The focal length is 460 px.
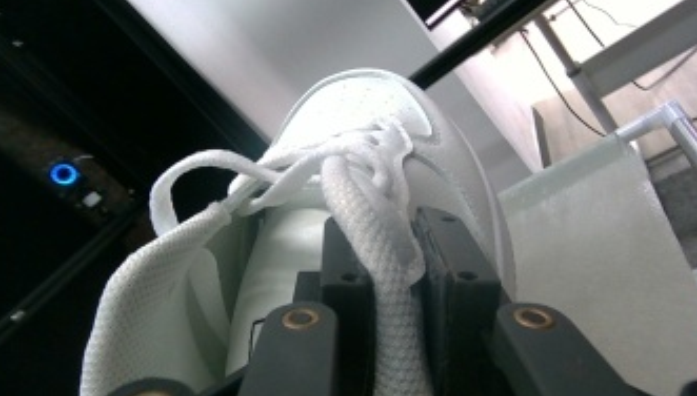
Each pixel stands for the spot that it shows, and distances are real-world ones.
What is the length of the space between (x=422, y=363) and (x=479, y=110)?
1598 mm

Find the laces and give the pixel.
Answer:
(253,182)

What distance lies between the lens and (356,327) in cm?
8.3

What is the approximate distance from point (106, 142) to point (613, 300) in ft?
4.862

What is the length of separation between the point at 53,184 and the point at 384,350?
1453 millimetres

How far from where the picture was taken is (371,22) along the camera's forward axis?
4.921ft

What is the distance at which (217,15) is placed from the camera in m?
1.621

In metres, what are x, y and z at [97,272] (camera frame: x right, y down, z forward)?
(-0.694, 0.208, 1.258)

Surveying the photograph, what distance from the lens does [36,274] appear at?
3.757 ft

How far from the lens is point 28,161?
1.257 m

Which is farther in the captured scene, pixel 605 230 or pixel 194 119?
pixel 194 119

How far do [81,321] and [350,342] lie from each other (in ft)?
4.339

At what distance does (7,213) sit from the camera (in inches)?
45.76

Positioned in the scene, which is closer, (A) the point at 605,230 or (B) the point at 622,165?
(A) the point at 605,230

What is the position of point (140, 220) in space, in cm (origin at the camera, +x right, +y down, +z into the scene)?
(-63.9, 6.9, 140.2)

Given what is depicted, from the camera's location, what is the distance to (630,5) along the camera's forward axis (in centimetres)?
183.0

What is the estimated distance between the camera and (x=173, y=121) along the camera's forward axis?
4.933ft

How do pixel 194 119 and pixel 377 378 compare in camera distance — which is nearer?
pixel 377 378
